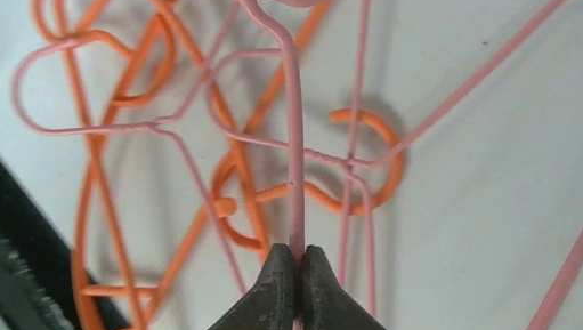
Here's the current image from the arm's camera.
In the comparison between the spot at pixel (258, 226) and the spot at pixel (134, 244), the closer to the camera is the spot at pixel (258, 226).
